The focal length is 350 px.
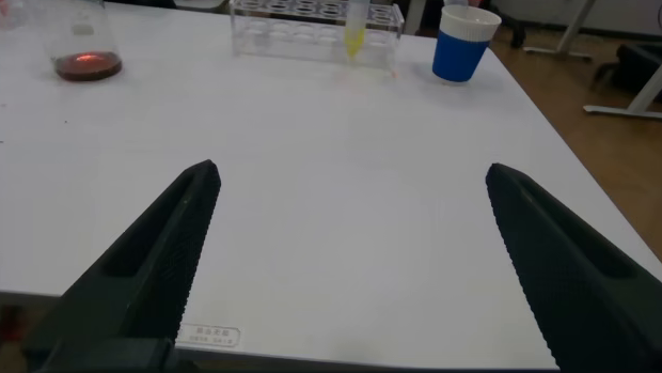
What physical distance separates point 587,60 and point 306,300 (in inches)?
132.76

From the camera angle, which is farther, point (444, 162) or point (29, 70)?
point (29, 70)

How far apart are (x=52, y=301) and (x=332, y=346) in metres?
0.19

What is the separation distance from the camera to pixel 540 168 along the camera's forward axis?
0.38 metres

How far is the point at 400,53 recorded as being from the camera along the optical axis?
0.57m

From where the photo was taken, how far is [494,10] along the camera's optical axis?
2917 millimetres

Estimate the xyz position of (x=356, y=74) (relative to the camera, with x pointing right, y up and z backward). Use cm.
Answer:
(3.6, 16.2, -50.3)

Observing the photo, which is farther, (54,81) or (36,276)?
(54,81)

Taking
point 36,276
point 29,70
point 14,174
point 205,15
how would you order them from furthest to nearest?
point 205,15 > point 29,70 > point 14,174 > point 36,276

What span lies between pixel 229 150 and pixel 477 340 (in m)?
0.27

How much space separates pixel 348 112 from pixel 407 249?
206 millimetres

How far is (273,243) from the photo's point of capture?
0.27 metres

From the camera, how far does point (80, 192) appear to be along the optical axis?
288 millimetres

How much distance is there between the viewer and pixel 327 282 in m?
0.25

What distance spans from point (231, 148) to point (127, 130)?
0.364 ft

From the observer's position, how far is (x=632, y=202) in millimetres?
1509

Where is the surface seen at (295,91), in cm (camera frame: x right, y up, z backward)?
(-4.6, 12.3, -45.0)

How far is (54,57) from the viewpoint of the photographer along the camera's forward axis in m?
0.39

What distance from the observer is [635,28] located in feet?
10.55

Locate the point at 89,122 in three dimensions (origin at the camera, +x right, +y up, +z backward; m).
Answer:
(-0.255, 0.067, -0.359)

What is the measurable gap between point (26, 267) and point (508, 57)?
2.99 m

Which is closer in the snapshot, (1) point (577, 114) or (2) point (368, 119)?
(2) point (368, 119)

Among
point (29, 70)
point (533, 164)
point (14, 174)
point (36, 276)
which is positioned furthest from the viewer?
point (29, 70)
